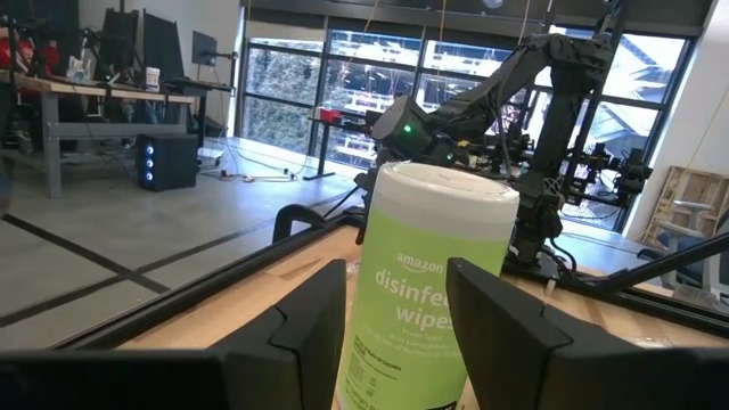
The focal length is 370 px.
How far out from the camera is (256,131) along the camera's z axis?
18.844 ft

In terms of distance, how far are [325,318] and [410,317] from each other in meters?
0.195

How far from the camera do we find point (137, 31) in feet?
11.190

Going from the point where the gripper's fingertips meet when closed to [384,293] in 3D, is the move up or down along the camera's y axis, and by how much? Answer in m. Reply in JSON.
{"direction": "down", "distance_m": 0.041}

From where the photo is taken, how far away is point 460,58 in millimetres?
4503

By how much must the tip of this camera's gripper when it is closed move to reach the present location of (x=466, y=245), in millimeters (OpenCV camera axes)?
(54, 5, 130)

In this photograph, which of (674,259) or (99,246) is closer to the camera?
(674,259)

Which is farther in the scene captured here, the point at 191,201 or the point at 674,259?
the point at 191,201

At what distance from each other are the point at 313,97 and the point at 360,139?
3.418 feet

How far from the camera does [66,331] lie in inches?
61.28

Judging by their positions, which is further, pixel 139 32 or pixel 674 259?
pixel 139 32

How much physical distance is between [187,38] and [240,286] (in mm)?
5035

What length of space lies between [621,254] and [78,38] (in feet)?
17.828

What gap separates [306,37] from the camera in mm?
5191

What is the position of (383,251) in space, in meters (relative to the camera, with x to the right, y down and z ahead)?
(0.012, 0.030, 0.262)

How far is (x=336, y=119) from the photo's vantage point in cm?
471.0

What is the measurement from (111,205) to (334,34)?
354.9 centimetres

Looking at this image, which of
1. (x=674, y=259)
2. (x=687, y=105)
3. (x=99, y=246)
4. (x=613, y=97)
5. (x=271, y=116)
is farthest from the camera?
(x=271, y=116)

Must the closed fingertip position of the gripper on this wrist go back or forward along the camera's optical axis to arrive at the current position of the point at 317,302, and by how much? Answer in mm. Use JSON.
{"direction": "back", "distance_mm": 35}

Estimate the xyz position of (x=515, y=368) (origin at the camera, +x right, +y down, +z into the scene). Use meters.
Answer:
(0.028, 0.030, 0.068)

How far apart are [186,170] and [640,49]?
16.304 ft

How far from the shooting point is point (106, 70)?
3134 millimetres

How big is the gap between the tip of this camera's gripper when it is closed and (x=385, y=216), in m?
0.150

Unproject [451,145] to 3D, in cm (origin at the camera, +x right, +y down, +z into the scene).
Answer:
(12.4, -9.3, 53.9)

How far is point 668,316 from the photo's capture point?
2.015ft

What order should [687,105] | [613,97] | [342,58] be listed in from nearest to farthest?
[687,105], [613,97], [342,58]

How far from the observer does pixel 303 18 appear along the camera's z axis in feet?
16.969
